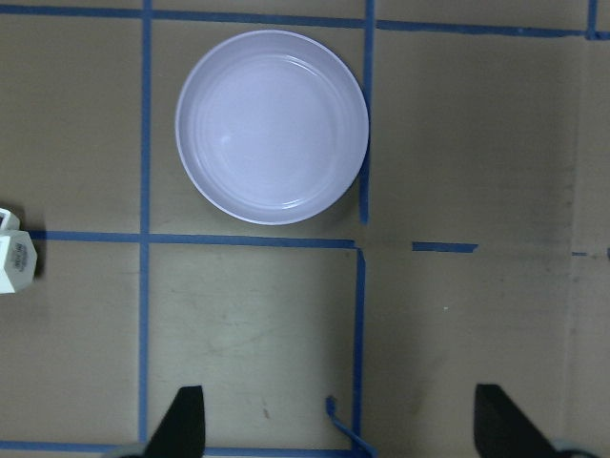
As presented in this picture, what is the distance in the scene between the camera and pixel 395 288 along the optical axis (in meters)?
0.50

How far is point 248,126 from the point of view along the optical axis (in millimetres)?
477

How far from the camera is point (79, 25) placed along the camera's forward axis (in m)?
0.47

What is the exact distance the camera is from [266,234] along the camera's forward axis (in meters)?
0.49

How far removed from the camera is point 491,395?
5.39 inches

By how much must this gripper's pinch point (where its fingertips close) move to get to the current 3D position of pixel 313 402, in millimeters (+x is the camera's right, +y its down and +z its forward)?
(-7, 139, 342)

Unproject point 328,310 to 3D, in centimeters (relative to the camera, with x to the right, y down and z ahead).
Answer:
(2.2, 9.3, 49.7)

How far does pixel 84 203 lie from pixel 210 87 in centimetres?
18.8

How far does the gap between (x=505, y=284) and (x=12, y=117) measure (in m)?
0.57

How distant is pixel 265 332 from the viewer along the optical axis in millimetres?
496

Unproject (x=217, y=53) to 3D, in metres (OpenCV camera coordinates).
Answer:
(-0.094, -0.179, 0.453)

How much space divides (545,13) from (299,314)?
1.407 ft

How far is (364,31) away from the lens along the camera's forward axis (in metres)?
0.48

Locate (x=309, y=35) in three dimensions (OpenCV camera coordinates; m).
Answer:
(0.000, -0.209, 0.478)

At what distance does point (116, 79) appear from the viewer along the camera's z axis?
0.48 meters

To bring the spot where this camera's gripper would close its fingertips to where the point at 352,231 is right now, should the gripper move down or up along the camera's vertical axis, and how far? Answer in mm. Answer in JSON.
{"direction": "up", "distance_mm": 55}

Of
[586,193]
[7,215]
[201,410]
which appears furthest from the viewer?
[586,193]

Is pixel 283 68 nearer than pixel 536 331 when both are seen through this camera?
Yes

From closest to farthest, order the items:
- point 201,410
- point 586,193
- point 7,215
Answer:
point 201,410
point 7,215
point 586,193

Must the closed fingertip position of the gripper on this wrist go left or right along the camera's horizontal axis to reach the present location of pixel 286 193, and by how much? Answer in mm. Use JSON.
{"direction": "left", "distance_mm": 37}

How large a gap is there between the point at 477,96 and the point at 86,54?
427mm

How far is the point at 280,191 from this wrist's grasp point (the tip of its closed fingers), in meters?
0.34

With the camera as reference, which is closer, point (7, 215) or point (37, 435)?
point (7, 215)

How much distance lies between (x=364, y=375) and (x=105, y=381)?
0.29 metres

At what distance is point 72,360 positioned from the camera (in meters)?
0.49

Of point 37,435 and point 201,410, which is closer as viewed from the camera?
point 201,410

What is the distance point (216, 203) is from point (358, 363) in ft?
0.78
